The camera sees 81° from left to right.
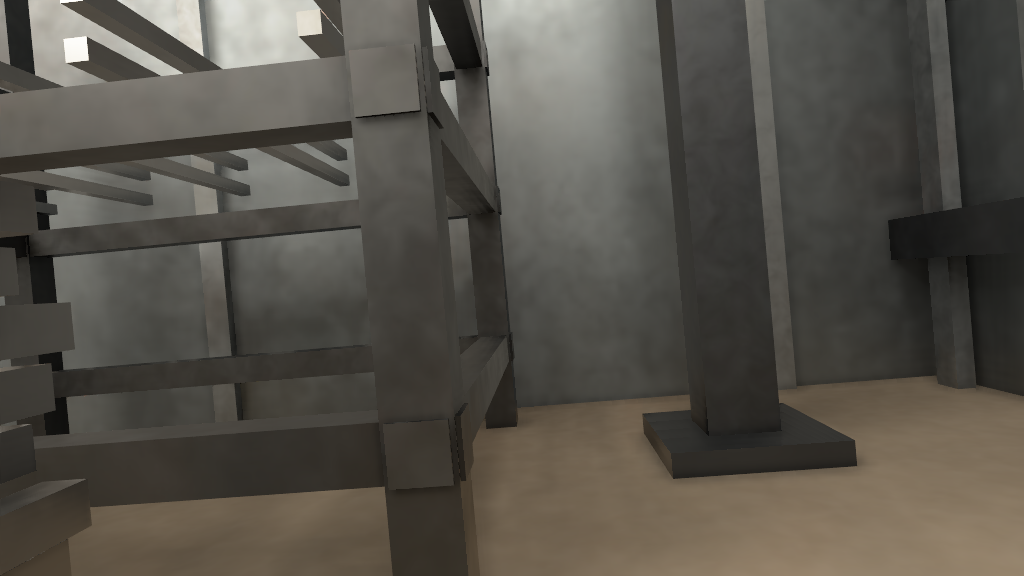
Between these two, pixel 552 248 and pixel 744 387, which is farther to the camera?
pixel 552 248

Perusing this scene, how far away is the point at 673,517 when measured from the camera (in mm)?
795

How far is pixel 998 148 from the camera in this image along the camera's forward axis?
4.108 feet

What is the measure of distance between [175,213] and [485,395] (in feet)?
3.967

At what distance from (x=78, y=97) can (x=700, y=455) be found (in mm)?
908

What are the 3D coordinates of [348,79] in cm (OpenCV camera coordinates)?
(-14.9, -19.0, 55.0)

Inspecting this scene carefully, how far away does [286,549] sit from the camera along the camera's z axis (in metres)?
0.803

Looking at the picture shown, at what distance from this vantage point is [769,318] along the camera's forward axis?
3.304ft

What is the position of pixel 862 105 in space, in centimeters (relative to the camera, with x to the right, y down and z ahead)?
(88.2, -45.9, 151.6)

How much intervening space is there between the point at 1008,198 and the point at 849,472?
768mm

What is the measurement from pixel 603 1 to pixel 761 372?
1.046m

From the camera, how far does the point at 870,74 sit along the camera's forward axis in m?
1.513

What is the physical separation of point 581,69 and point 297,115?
1.138 m

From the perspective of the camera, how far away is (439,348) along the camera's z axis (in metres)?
0.549

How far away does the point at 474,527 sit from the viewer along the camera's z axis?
0.611 m

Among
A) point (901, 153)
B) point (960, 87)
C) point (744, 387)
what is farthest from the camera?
point (901, 153)

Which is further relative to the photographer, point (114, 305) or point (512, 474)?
point (114, 305)

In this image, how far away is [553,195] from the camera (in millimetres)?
1562

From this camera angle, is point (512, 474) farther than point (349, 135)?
Yes

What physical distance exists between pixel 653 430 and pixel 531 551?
1.424ft

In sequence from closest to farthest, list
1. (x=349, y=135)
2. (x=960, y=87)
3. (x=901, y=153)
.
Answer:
1. (x=349, y=135)
2. (x=960, y=87)
3. (x=901, y=153)

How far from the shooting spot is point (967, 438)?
3.310 feet

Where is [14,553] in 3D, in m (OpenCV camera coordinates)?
(-0.325, 0.173, 0.393)
